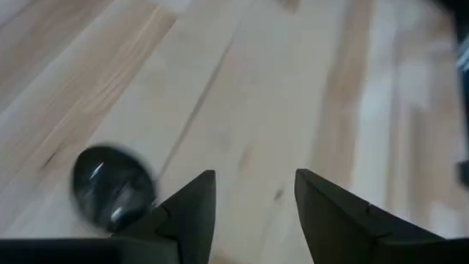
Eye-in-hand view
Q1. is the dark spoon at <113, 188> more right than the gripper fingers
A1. no

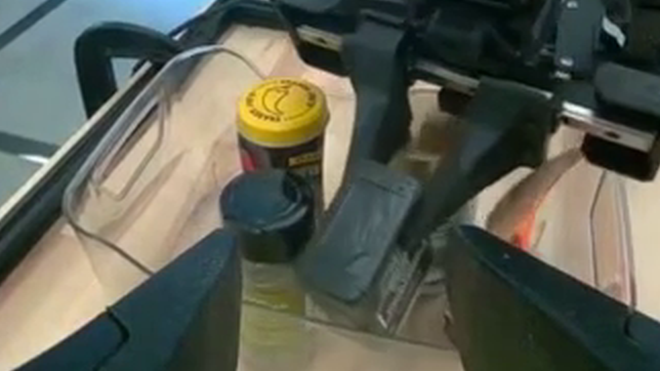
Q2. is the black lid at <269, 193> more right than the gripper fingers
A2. no

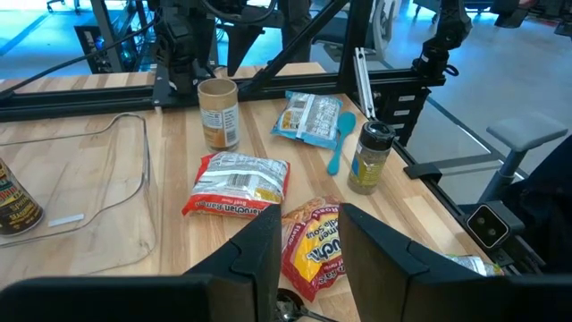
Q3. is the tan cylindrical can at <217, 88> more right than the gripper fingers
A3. no

